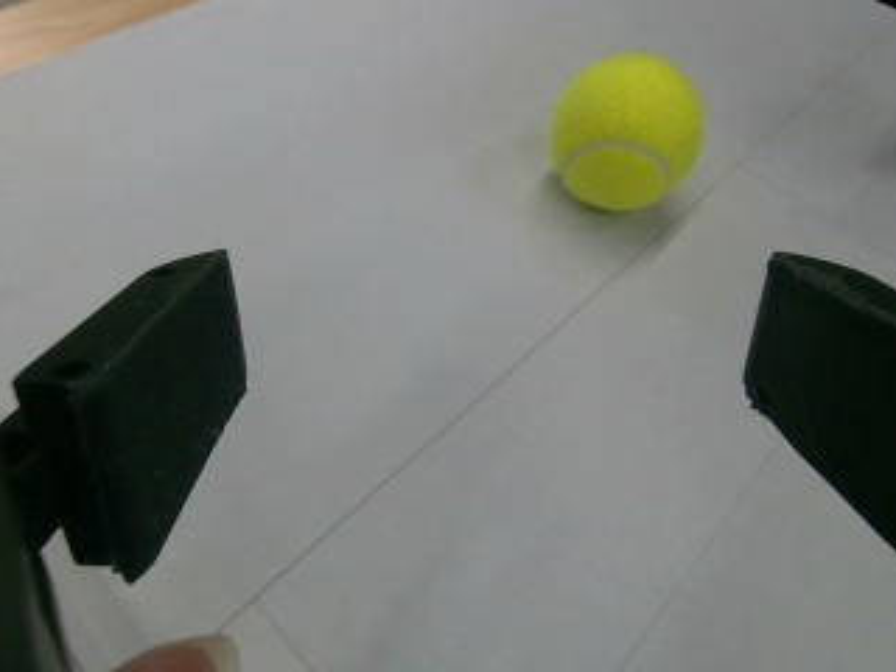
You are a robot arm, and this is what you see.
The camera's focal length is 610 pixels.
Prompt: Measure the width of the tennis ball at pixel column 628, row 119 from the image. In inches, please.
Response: roughly 2.5 inches

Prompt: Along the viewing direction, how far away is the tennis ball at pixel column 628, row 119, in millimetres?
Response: roughly 242 millimetres

